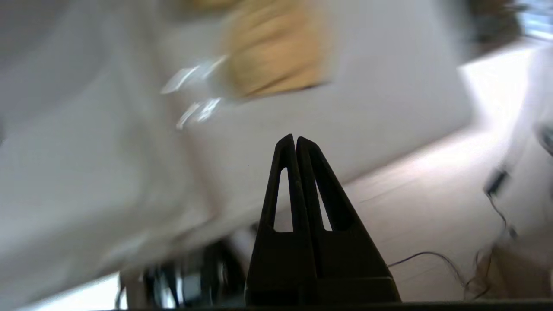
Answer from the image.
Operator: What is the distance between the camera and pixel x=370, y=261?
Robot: ~7.2 cm
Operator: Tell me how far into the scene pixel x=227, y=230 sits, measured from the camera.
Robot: ~34.9 cm
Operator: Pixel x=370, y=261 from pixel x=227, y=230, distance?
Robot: ~29.8 cm
